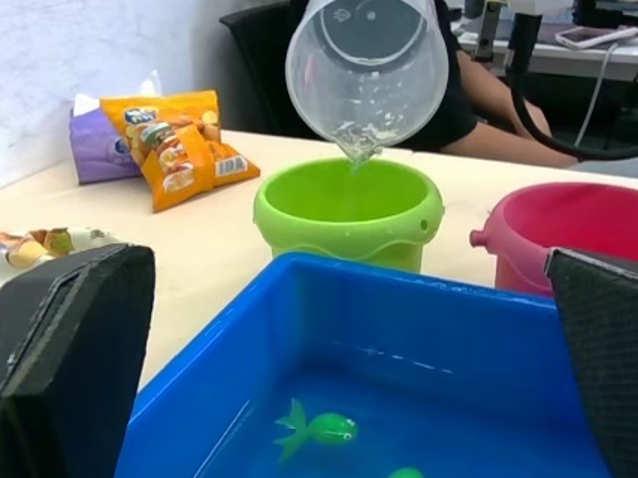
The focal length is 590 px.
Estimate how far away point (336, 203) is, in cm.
39.7
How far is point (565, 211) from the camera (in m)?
0.35
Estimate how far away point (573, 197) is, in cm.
34.0
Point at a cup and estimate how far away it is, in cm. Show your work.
Position in the image: (366, 45)
Edges: (285, 67), (437, 29)
Size in the image = sqrt((437 - 285)^2 + (67 - 29)^2) = 157 px
Real size ≈ 9.4 cm
Distance from the camera = focal length * real size / size in the image = 590 * 9.4 / 157 = 35.3 cm
